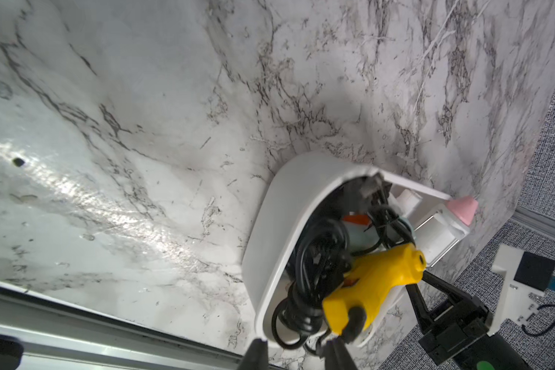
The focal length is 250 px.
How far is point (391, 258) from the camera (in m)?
0.179
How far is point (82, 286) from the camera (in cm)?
16.5
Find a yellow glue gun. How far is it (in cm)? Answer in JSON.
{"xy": [392, 268], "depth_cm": 17.5}
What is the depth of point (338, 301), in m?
0.158
